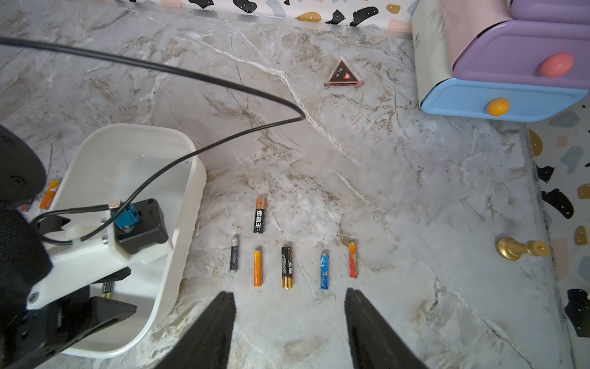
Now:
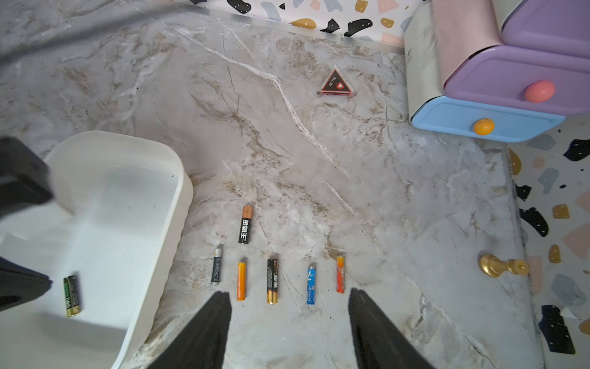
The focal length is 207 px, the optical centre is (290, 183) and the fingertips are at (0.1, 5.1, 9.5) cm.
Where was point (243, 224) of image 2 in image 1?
[257, 214]
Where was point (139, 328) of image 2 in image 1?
[162, 310]
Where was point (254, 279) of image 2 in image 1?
[270, 266]
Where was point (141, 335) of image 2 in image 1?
[166, 317]
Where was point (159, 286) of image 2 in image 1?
[177, 274]
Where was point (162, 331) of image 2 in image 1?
[187, 315]
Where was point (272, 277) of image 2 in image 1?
[286, 264]
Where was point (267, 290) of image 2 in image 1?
[282, 276]
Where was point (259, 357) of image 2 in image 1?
[277, 339]
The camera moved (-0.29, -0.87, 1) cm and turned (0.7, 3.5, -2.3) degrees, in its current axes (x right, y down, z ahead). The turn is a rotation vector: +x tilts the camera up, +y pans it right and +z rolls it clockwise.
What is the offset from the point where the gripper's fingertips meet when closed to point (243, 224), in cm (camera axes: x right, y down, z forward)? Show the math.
In image 1: (257, 214)
Lens distortion: small
Without the rotation = (257, 214) rotated by (-0.7, -3.5, 2.3) degrees = (243, 215)
Shift in y = 215 - 224 = -9 px, too small to triangulate
Estimated depth ≈ 28.3 cm
Right of the camera ≈ -6.4 cm
Down from the camera ≈ 5.2 cm
Offset = (right, down, depth) - fingertips = (-6.4, 5.2, 28.3) - (0.1, 5.1, 9.5) = (-6.5, 0.1, 18.8) cm
Between the fingers? no
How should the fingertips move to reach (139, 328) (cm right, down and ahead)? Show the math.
In image 1: (162, 310)
Lens distortion: small
Without the rotation = (162, 310) rotated by (-0.7, -3.5, 2.3) degrees = (137, 313)
Shift in y = 313 - 328 = -15 px
Pixels from centre = 313 - 183 = 130 px
Depth = (focal length * move down - pixels from centre * move ahead) / shift = (207 * (-0.87) - 130 * 1) / (-15) = (-180.09 - 130) / (-15) = -310.09 / (-15) = 20.7 cm
Right of the camera ≈ -15.1 cm
Down from the camera ≈ 13.5 cm
Offset = (right, down, depth) - fingertips = (-15.1, 13.5, 20.7) - (0.1, 5.1, 9.5) = (-15.2, 8.4, 11.2) cm
Between the fingers? no
